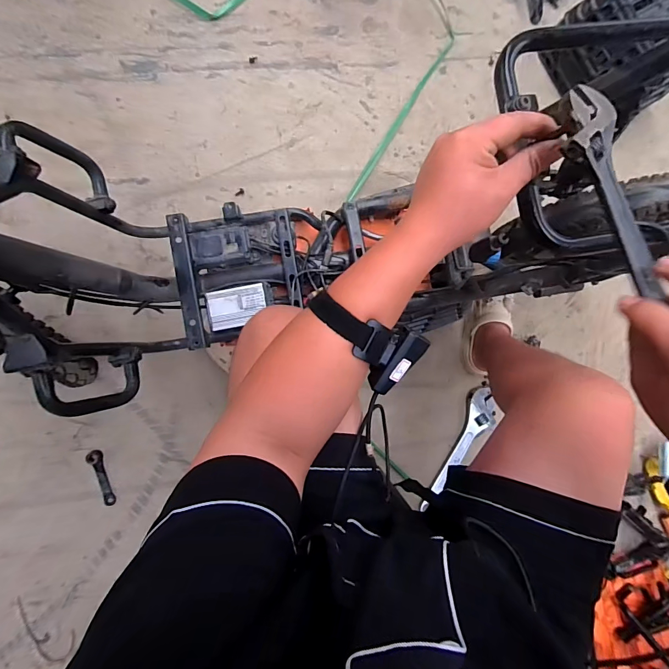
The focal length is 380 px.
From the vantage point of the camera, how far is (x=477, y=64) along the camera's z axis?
3.501 feet

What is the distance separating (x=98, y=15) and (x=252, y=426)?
117.9 cm

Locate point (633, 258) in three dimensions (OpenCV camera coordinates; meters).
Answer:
(0.207, -0.052, 0.262)

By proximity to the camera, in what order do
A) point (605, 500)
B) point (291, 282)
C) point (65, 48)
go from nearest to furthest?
point (605, 500), point (291, 282), point (65, 48)

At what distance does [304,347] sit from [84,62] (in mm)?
1063

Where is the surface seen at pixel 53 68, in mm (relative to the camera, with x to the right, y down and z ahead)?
(-675, -638, 908)

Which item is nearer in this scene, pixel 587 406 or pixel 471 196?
pixel 471 196

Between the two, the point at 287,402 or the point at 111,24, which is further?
the point at 111,24

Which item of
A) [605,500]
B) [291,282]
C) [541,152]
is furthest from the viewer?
[291,282]

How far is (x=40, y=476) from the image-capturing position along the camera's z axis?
791 millimetres

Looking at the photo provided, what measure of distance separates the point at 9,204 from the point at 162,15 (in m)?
0.597

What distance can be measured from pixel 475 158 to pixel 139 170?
2.913ft

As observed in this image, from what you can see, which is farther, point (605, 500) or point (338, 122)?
point (338, 122)

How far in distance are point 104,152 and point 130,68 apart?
21.8 centimetres

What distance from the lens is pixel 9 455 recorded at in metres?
0.780

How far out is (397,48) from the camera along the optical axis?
1035mm

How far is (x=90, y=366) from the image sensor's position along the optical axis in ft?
2.174

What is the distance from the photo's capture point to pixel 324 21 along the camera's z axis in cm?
101.0

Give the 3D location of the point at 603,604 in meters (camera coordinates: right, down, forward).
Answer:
(0.699, 0.700, 0.981)

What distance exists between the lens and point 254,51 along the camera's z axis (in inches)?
38.34

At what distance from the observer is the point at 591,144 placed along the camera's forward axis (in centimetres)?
26.2

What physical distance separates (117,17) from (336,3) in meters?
0.555

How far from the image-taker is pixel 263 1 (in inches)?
39.00
